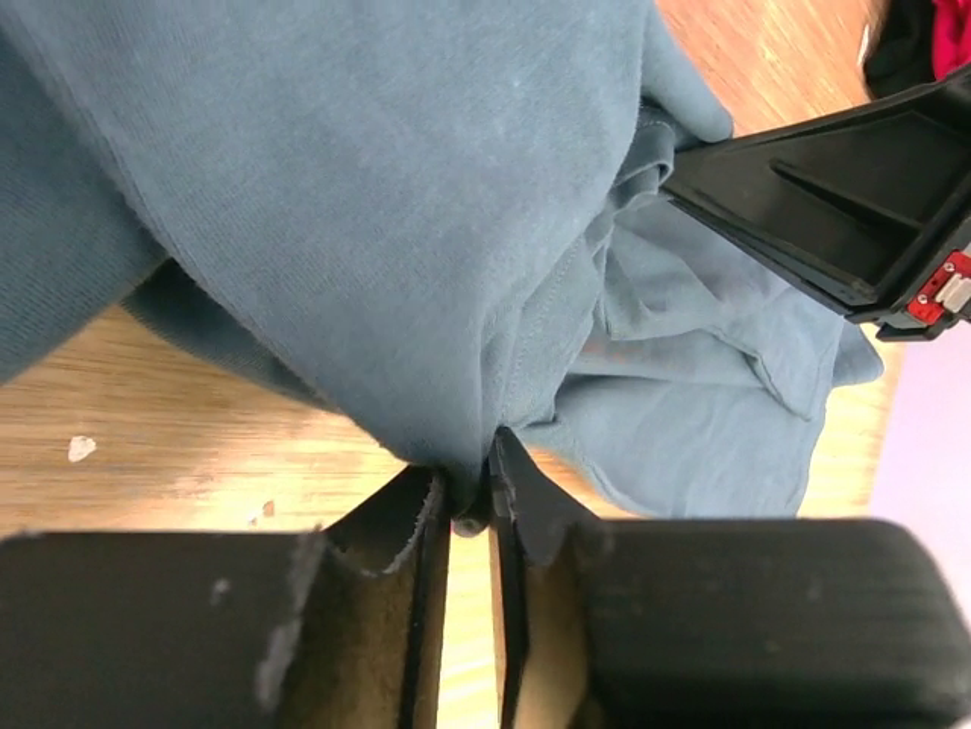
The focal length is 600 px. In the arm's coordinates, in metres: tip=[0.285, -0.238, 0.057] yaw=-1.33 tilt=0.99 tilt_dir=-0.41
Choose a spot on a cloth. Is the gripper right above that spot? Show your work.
Cloth: at (383, 205)
Where the gripper would land: (374, 411)
Offset right in the image ≈ -0.033 m
Offset up in the image ≈ 0.053 m
Image right, in the arm's axes = (cos(yaw), sin(yaw)) = (cos(-1.33), sin(-1.33)) = (0.238, -0.971)
Image up, in the arm's axes = (-sin(yaw), cos(yaw)) = (0.971, 0.238)
Move = offset right × image right + offset up × image up = -0.033 × (0.238, -0.971) + 0.053 × (0.971, 0.238) = (0.044, 0.045) m
Target = tip + move = (0.285, -0.238) + (0.044, 0.045) = (0.329, -0.193) m
Distance to move = √(0.044² + 0.045²) = 0.063 m
Lined up (within 0.02 m)? 0.063 ≥ 0.02, so no
